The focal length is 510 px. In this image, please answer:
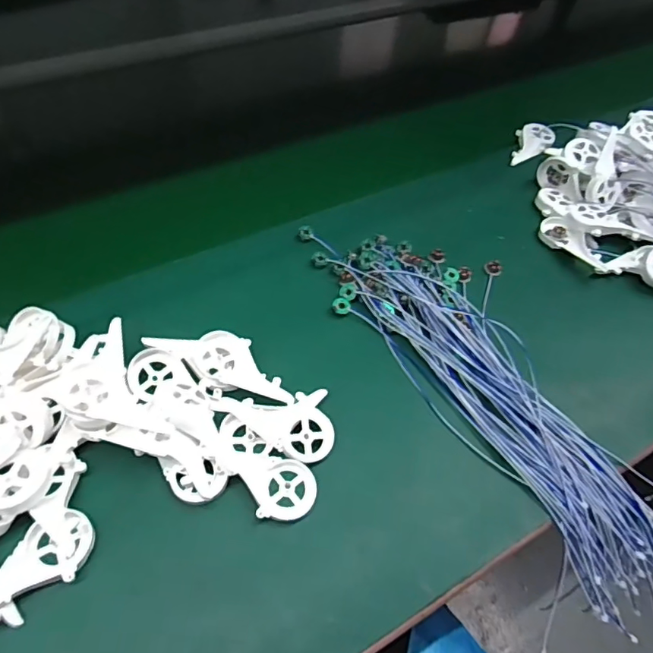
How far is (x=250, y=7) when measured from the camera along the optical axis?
1311 mm

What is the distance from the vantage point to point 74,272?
593 millimetres

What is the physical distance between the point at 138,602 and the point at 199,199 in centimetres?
42.6

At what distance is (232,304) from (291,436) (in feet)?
0.505

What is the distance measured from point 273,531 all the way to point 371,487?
0.084 meters

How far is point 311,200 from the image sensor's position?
1.979 ft

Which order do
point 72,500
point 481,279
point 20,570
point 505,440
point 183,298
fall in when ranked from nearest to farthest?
point 20,570 → point 72,500 → point 505,440 → point 183,298 → point 481,279

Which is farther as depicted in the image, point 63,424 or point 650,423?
point 650,423

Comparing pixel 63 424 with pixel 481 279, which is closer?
pixel 63 424

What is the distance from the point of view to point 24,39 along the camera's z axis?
108.9cm

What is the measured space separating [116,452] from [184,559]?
100 millimetres

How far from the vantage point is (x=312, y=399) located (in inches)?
17.16

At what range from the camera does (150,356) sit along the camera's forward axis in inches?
17.31

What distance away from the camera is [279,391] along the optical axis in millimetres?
435

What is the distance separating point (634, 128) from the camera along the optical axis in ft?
2.072

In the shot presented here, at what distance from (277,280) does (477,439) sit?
0.801 feet

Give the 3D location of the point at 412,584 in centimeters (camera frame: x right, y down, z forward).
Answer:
(6.2, 18.6, 37.1)

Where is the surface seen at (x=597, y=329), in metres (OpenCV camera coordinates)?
(0.271, 0.003, 0.514)

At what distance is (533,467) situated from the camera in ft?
1.375

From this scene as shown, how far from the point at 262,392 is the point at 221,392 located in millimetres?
35

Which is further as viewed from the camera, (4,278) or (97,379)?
(4,278)

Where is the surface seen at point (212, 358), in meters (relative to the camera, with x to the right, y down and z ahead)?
(-0.100, 0.028, 0.451)

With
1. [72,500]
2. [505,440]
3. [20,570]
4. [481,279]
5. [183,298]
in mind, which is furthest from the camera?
[481,279]
